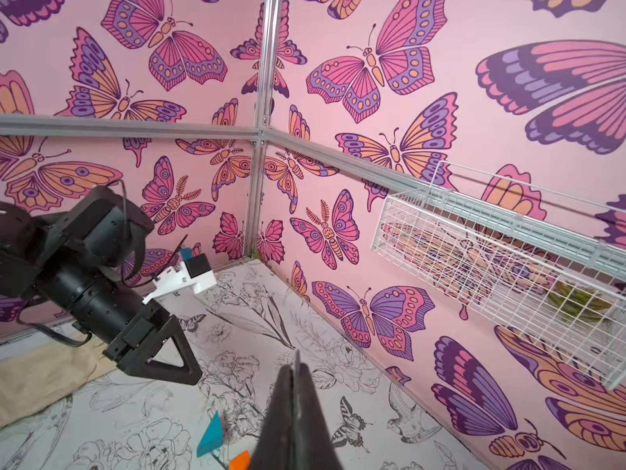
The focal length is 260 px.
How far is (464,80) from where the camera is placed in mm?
456

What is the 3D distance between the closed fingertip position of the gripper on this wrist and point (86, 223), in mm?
283

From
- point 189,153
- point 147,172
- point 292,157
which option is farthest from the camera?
point 292,157

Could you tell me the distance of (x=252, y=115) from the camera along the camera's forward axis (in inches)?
29.84

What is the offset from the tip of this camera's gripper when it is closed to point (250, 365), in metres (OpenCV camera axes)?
(-0.131, 0.213, 0.472)

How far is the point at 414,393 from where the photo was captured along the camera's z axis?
24.37 inches

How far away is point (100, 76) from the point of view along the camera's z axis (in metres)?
0.49

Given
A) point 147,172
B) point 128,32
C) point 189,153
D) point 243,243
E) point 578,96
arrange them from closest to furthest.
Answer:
point 578,96 → point 128,32 → point 147,172 → point 189,153 → point 243,243

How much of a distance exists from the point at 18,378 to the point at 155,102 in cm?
56.0

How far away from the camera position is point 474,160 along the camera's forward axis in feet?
1.53

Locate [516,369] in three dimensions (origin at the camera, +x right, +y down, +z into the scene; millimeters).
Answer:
(344, 214, 485)

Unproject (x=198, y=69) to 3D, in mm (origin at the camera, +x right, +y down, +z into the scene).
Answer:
(-275, -370, 607)

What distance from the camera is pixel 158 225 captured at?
687 mm

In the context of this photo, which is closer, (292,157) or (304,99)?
(304,99)

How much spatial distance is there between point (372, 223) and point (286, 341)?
33.4 centimetres

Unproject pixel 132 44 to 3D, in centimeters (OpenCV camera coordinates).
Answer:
(-36.8, -36.0, 50.2)

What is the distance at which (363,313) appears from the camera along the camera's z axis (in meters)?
0.68

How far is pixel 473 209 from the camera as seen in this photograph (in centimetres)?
44.6

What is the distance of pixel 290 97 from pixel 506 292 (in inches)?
24.89

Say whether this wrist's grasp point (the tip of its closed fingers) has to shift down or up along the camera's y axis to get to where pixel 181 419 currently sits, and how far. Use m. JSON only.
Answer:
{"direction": "down", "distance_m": 0.252}

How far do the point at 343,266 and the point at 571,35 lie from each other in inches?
20.79

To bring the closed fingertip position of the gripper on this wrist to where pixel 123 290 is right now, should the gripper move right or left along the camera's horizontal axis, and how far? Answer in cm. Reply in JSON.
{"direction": "left", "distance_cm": 21.2}

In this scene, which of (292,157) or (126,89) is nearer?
(126,89)

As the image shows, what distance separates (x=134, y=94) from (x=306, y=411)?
0.69m

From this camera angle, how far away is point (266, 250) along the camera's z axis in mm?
911

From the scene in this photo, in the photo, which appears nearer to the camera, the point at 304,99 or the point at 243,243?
the point at 304,99

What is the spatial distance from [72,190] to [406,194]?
68.9 cm
